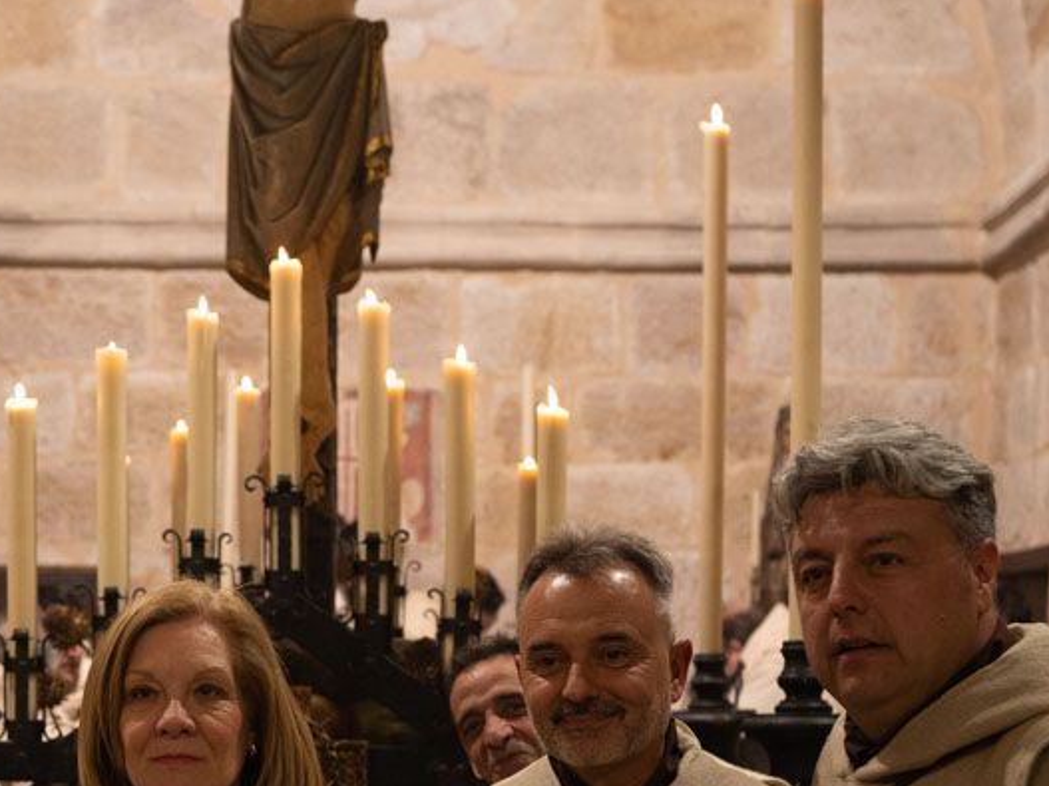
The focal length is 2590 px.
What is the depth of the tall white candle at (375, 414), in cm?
396.9
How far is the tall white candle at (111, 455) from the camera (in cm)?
374.8
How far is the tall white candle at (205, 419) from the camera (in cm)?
416.4
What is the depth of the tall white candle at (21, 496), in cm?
375.8
